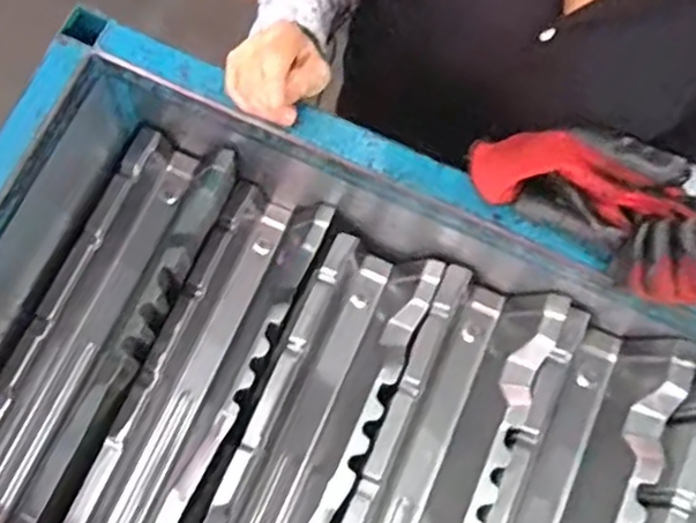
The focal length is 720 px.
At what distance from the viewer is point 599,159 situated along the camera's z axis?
0.594m

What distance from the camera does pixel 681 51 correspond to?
2.311 ft

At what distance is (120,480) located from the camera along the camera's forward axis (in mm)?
793

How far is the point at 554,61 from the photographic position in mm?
711

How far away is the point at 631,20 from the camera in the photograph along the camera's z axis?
68.5 cm

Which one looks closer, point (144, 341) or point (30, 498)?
point (30, 498)

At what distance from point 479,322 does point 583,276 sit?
200 millimetres

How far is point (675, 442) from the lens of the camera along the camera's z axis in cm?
74.5

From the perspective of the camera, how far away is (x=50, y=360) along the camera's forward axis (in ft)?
2.548

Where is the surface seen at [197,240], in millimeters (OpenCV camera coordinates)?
(-178, -25, 842)

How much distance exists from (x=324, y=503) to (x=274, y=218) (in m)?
0.350

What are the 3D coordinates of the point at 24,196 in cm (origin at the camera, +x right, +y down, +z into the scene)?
(-30.5, -6.2, 65.7)

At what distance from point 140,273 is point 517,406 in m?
0.449

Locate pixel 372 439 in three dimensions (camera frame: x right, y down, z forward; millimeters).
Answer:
(25, 187, 753)

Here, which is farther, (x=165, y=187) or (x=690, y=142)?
(x=165, y=187)

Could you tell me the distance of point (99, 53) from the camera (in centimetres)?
66.4

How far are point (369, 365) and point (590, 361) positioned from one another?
9.45 inches

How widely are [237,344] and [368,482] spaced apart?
22.6cm

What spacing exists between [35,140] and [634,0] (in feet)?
1.786

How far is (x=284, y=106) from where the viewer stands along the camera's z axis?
0.610 meters

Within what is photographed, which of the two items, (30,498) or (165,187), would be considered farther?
(165,187)
